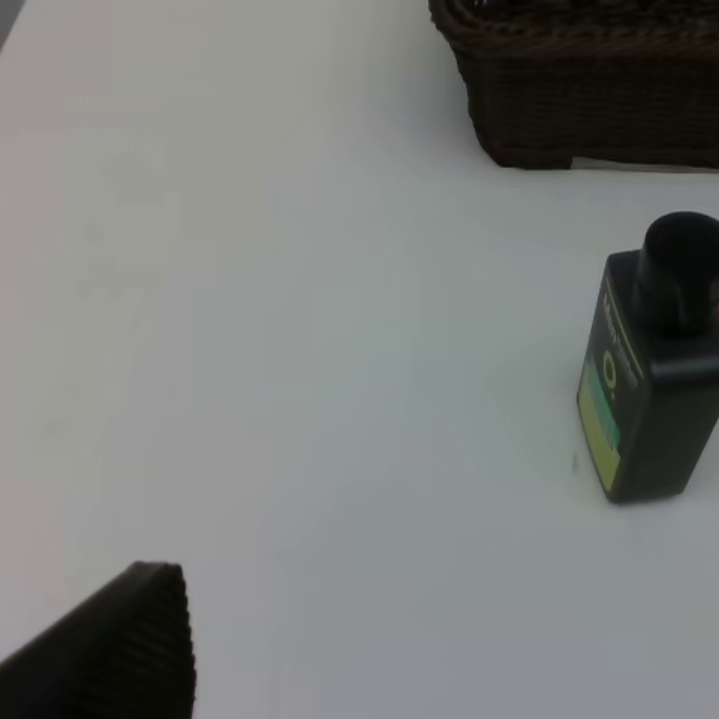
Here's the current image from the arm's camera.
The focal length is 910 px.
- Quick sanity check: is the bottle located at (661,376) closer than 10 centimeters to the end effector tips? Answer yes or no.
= No.
